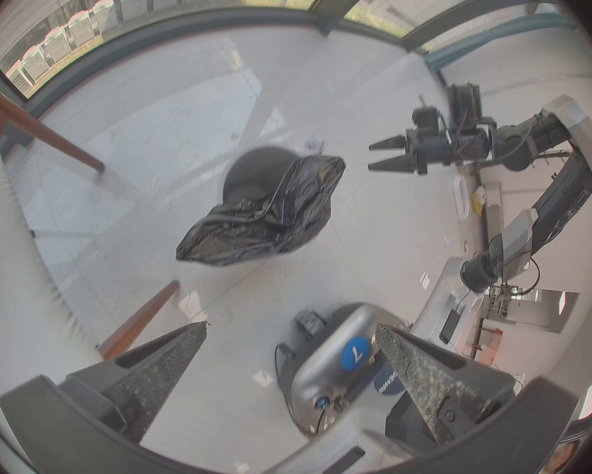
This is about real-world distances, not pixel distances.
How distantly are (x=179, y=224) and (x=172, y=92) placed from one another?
483mm

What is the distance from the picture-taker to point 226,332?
1.712 ft

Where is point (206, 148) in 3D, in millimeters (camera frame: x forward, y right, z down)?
(513, -286, -288)

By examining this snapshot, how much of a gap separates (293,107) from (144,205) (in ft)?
2.197

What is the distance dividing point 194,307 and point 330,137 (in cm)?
84.5

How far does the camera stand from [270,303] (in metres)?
0.597

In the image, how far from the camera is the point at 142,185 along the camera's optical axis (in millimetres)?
423

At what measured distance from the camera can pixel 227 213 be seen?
1.006 ft

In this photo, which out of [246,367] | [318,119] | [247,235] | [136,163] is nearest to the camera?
[247,235]

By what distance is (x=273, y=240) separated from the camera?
12.89 inches

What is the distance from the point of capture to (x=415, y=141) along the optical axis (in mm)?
212

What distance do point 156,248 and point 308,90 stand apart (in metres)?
0.887

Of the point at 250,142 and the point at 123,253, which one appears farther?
the point at 250,142

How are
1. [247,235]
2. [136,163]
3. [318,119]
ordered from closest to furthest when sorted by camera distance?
[247,235], [136,163], [318,119]

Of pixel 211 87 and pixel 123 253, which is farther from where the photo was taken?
pixel 211 87

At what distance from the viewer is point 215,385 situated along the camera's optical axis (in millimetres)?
482

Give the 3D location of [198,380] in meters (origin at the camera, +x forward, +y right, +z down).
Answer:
(0.458, -0.325, 0.487)

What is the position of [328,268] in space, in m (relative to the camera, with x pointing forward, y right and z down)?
(0.711, 0.129, 0.123)

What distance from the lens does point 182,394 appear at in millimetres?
422

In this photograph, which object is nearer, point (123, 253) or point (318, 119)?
point (123, 253)

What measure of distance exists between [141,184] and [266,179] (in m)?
0.383

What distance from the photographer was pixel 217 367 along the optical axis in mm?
493

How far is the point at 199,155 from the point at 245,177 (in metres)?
0.227
